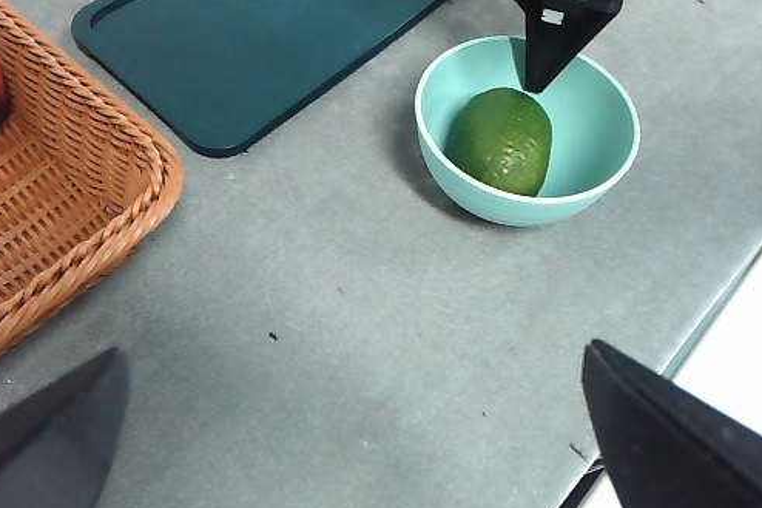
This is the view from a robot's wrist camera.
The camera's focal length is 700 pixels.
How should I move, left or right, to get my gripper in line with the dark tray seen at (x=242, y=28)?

Left

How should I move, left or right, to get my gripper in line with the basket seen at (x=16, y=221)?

Left

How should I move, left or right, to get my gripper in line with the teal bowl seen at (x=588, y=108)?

Right

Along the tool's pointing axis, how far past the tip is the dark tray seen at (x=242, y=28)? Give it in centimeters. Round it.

38 cm

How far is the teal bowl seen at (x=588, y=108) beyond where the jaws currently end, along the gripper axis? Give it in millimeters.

287 mm

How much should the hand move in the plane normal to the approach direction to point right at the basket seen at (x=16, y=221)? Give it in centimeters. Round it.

Left by 19 cm, then down by 8 cm

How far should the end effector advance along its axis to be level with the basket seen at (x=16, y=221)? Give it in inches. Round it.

10 in

